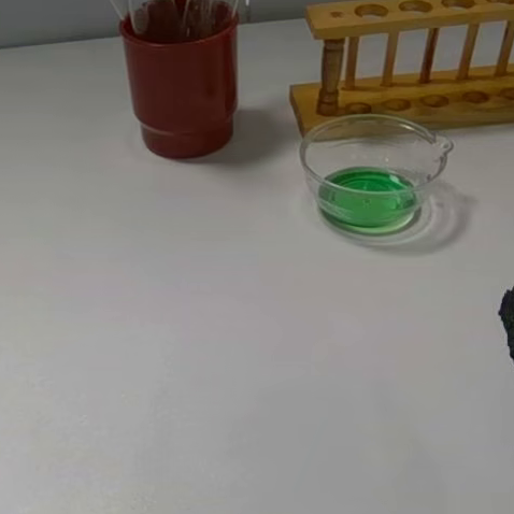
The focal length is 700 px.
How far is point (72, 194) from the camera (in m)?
0.480
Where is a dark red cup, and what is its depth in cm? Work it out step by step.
Pixel: (183, 72)
Edge pixels: (128, 77), (236, 77)
Span in the image = 236 − 128 = 108 px
Physical span ≈ 7.3 cm
Depth = focal length × physical span ÷ span in the image = 700 × 7.3 ÷ 108 = 47.3 cm
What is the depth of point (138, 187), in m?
0.480
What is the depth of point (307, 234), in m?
0.433
